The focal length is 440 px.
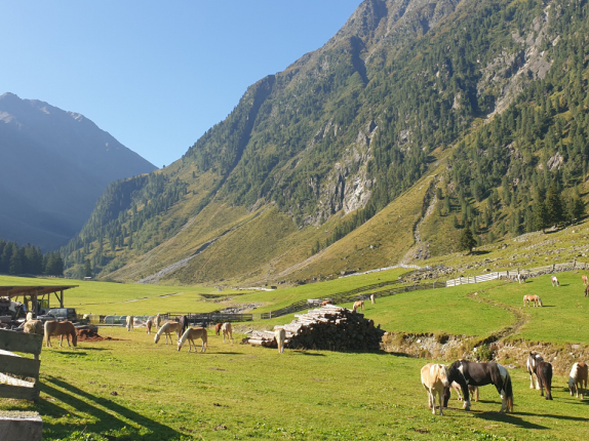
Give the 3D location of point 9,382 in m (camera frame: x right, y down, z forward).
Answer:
(-7.85, 4.51, 12.61)

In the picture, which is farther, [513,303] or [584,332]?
[513,303]

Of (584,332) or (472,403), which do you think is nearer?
(472,403)

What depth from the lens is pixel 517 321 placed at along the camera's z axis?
122 feet

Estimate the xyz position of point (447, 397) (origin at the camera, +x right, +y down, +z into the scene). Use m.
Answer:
(6.29, 7.26, 17.31)

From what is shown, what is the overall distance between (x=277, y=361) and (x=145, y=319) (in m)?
35.3

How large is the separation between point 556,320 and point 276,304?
4925cm

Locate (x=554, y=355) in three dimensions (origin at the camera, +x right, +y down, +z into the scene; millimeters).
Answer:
(18471, 9626, 29583)

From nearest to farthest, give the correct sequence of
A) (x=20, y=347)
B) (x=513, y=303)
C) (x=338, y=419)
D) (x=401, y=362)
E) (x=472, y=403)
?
(x=20, y=347) → (x=338, y=419) → (x=472, y=403) → (x=401, y=362) → (x=513, y=303)

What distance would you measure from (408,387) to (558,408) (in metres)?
7.03

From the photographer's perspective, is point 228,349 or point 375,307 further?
point 375,307

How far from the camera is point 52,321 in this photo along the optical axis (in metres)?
29.1

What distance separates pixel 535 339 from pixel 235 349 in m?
22.7

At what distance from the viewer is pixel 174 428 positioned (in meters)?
12.0

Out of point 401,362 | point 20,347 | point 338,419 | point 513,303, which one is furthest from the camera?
point 513,303

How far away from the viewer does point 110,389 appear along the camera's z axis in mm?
15061

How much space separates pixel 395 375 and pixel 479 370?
8243mm

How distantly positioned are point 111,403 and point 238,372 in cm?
1067

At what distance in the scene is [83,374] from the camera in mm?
16863

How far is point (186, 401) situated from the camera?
15.1 meters

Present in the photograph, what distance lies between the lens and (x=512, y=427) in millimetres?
15935

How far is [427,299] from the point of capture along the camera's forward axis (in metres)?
52.4

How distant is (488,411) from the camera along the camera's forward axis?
18.0m
